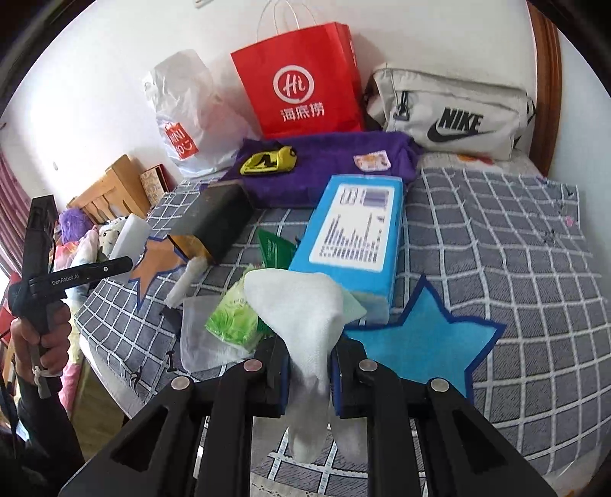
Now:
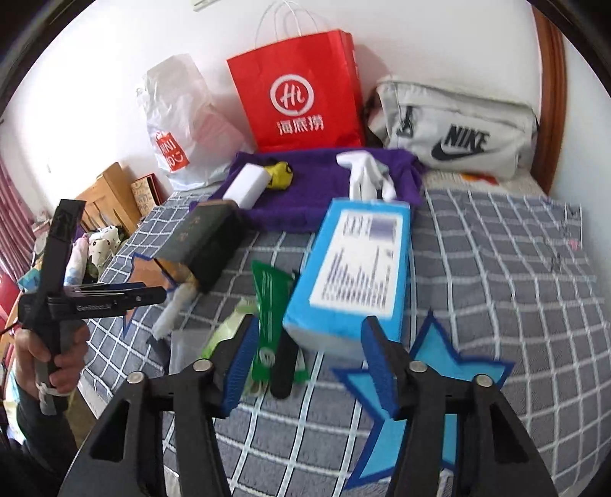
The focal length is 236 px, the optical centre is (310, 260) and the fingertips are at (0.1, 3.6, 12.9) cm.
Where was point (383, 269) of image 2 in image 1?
[375, 231]
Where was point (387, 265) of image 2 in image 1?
[378, 228]
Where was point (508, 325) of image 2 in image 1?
[499, 289]
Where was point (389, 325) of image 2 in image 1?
[379, 277]
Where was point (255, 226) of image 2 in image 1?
[262, 204]
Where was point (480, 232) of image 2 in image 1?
[472, 205]
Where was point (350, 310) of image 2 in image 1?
[344, 265]
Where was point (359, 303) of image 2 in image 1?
[353, 258]
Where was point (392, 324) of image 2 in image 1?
[382, 275]
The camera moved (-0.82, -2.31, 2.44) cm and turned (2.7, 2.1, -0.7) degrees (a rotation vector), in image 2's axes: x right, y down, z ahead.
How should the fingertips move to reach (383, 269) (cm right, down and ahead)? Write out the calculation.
Match in image 1: (375, 231)
Lens distortion: small
Corrected for the turn = (375, 231) rotated by (-2.7, -2.1, 0.7) degrees = (366, 243)
Disparity in y = 243 - 269 = -26 px
Pixels from centre = 243 - 260 = -17 px
Depth = (focal length * move down - pixels from centre * move ahead) / disparity = (236 * (-2.31) - (-17) * 2.44) / (-26) = (-545.16 - (-41.48)) / (-26) = -503.68 / (-26) = 19.4 cm
Right of the camera ~ 6.2 cm
Down from the camera ~ 0.8 cm
From the fingertips = (right, down, depth) - fingertips = (6.2, 0.8, 19.4) - (0.1, 3.6, 12.9) = (6.1, -2.8, 6.5) cm
Is that point where the fingertips would close? no
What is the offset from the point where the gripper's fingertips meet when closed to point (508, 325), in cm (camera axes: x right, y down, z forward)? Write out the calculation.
Match in image 1: (499, 289)
Lens distortion: too large to triangulate
Depth ~ 16.3 cm
Right of the camera ~ 19.4 cm
Down from the camera ~ 6.4 cm
From the fingertips = (right, down, depth) - fingertips = (19.4, 6.4, 16.3) - (0.1, 3.6, 12.9) = (19.3, 2.8, 3.4) cm
Is that point where the fingertips would close? no
